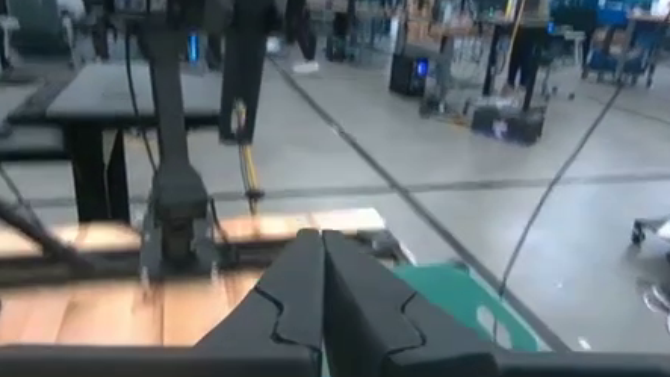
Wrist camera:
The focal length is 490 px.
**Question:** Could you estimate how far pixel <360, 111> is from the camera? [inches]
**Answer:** 194.8 in

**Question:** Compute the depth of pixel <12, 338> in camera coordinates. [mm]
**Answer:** 599 mm

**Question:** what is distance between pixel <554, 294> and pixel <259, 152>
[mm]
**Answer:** 2228 mm

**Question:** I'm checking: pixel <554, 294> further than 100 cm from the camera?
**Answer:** yes

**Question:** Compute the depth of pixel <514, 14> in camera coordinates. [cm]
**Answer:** 443.5 cm

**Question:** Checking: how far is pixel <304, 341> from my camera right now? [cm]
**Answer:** 6.1 cm

